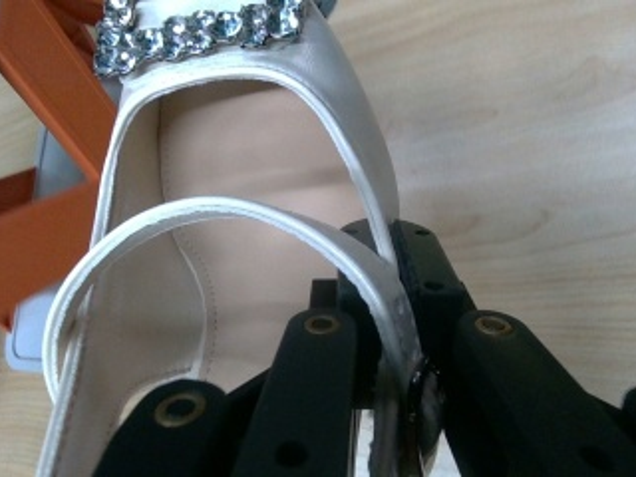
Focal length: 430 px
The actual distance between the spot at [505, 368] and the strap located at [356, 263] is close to 3.2cm.
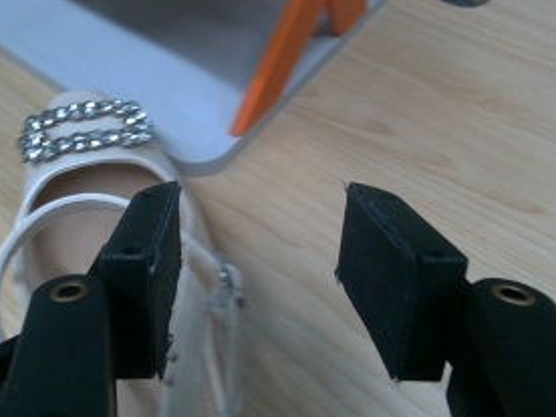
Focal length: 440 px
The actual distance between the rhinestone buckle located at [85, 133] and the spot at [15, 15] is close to 17.0cm.
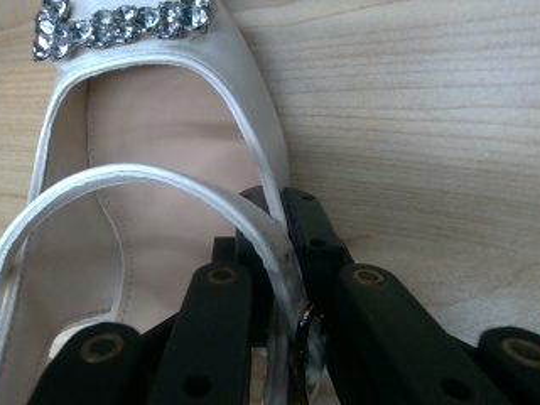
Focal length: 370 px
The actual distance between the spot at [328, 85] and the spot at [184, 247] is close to 8.0cm.
